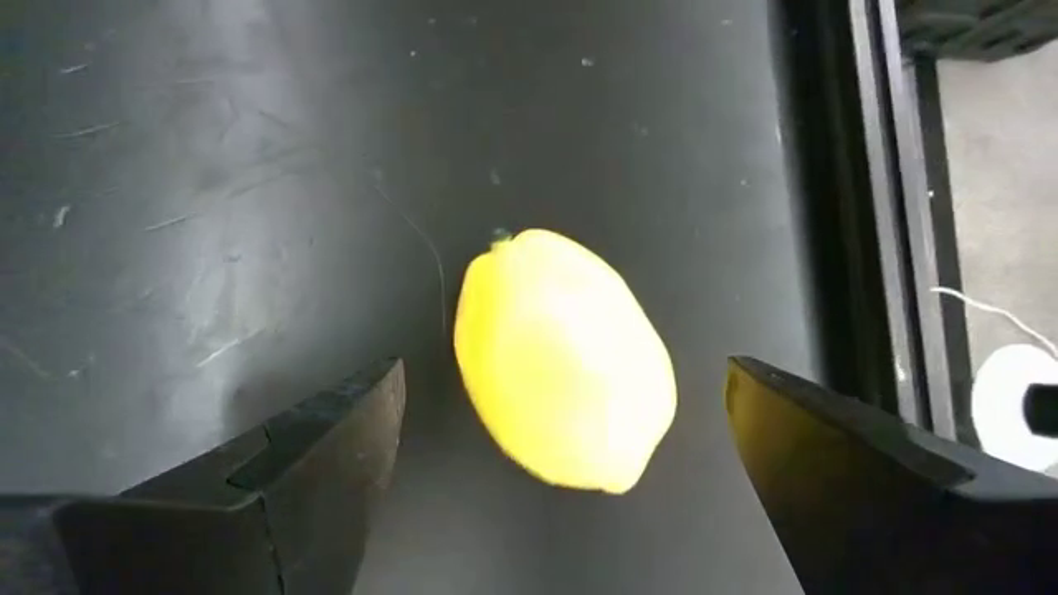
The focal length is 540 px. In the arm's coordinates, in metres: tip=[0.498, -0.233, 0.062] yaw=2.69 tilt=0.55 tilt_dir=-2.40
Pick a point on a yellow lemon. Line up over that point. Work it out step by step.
Yellow lemon: at (562, 384)
Spot straight below the gripper: (557, 386)
Error right in the image ≈ 0.001 m
Error up in the image ≈ 0.000 m
Image right, in the arm's axes = (cos(yaw), sin(yaw)) = (cos(2.69), sin(2.69)) = (-0.900, 0.436)
Image up, in the arm's axes = (-sin(yaw), cos(yaw)) = (-0.436, -0.900)
Move = error right × image right + error up × image up = 0.001 × (-0.900, 0.436) + 0.000 × (-0.436, -0.900) = (-0.001, 0.000) m
New position = tip + move = (0.498, -0.233) + (-0.001, 0.000) = (0.497, -0.233) m
Length of the move = √((-0.001)² + 0.000²) = 0.001 m
Lined up already (within 0.02 m)? 0.001 < 0.02, so yes
